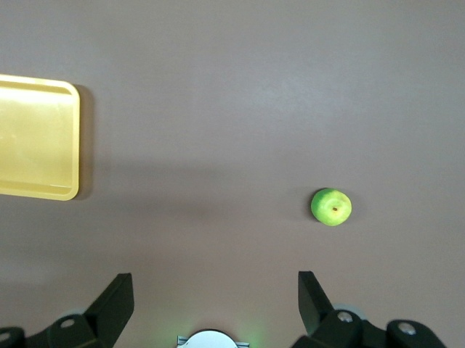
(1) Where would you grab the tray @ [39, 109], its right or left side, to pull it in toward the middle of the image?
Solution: Right
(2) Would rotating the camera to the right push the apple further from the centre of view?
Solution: No
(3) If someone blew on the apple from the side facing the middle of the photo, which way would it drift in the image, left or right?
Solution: Right
